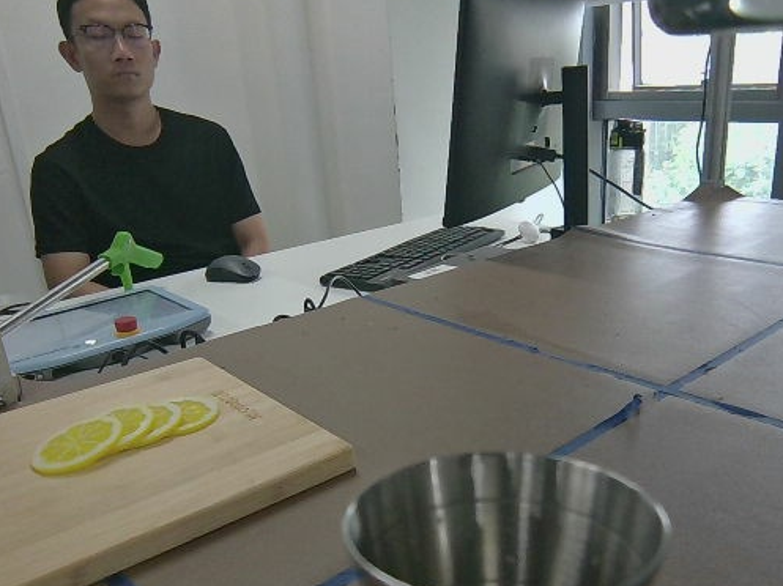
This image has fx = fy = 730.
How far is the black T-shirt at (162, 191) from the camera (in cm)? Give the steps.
Real size ≈ 45.8 cm
Opposite edges: (32, 209), (246, 181)
Size in pixels = √((246 - 32)² + (209 - 181)²) = 216 px
Depth = focal length × real size / size in pixels = 730 × 45.8 / 216 = 154.8 cm
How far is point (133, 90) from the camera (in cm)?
155.3
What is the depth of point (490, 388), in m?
0.594
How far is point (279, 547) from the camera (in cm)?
40.9
